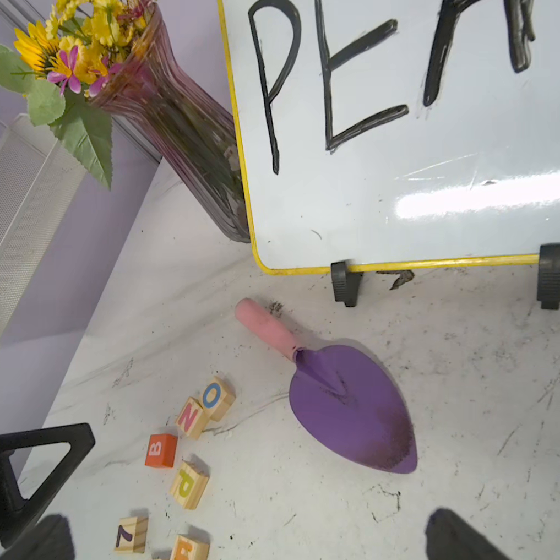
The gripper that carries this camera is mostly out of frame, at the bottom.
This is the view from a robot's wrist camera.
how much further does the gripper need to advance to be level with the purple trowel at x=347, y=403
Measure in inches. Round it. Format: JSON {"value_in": 6}
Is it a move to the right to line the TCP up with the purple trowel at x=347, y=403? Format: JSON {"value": true}
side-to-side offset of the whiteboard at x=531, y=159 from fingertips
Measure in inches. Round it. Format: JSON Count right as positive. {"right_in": 7}
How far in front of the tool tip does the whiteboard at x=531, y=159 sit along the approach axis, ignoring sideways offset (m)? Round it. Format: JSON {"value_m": 0.18}
